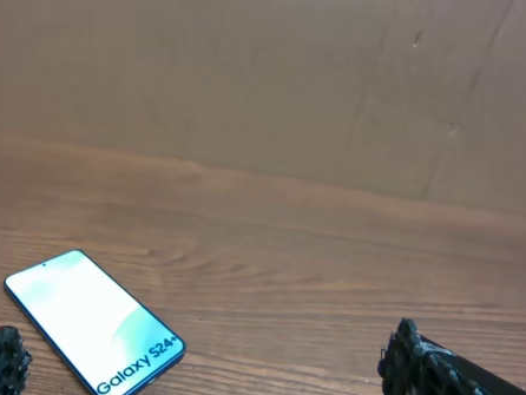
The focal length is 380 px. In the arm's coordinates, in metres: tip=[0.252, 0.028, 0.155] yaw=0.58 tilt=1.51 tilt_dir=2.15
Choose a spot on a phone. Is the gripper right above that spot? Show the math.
Phone: pixel (112, 341)
Where the gripper would land: below the image
Gap right in the image ≈ -0.052 m
Gap up in the image ≈ 0.134 m
Image right, in the arm's axes = (cos(yaw), sin(yaw)) = (cos(0.58), sin(0.58)) = (0.836, 0.548)
Image up, in the arm's axes = (-sin(yaw), cos(yaw)) = (-0.548, 0.836)
Move = gap right × image right + gap up × image up = -0.052 × (0.836, 0.548) + 0.134 × (-0.548, 0.836) = (-0.117, 0.084) m
Target = tip + move = (0.252, 0.028) + (-0.117, 0.084) = (0.135, 0.112) m
Distance to move = √((-0.117)² + 0.084²) = 0.144 m
Lined up (within 0.02 m)? 0.144 ≥ 0.02, so no
